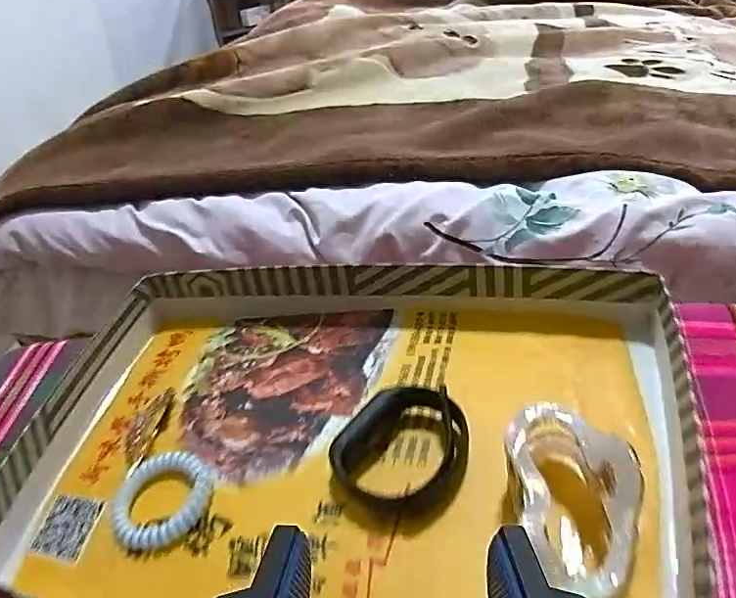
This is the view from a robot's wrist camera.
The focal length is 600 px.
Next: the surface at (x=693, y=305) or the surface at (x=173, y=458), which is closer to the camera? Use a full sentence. Of the surface at (x=693, y=305) and the surface at (x=173, y=458), nearest the camera position is the surface at (x=173, y=458).
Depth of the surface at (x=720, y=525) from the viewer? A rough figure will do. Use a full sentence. The image puts the surface at (x=720, y=525) at a depth of 8 inches.
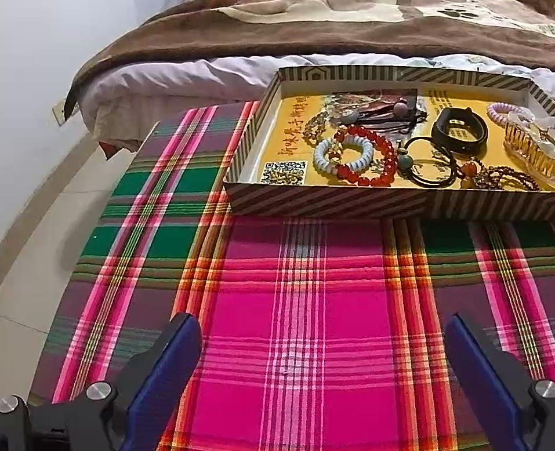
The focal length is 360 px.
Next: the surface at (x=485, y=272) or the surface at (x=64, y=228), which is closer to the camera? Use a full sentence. Of the surface at (x=485, y=272) and the surface at (x=64, y=228), nearest the camera position is the surface at (x=485, y=272).
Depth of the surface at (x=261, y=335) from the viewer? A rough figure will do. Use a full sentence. The image puts the surface at (x=261, y=335) at a depth of 8 inches.
